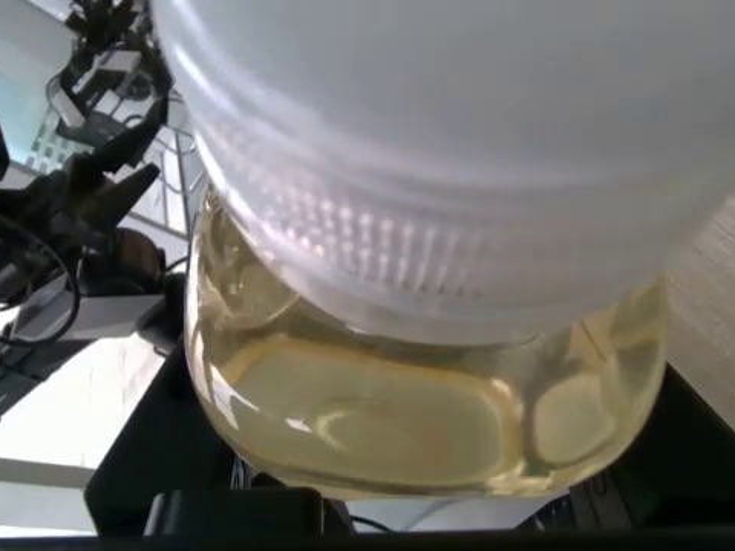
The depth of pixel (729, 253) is 310 millimetres.
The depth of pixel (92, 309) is 434 millimetres.
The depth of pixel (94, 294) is 433 millimetres.
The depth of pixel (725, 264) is 310 millimetres.
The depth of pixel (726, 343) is 294 millimetres.
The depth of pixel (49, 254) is 399 millimetres.
